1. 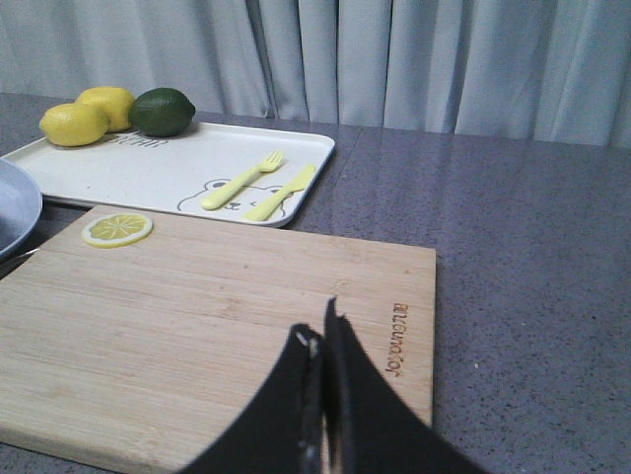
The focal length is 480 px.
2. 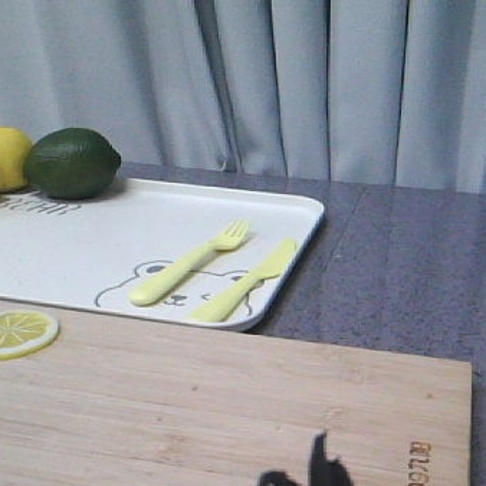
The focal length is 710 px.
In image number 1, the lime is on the left.
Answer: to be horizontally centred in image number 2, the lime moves right.
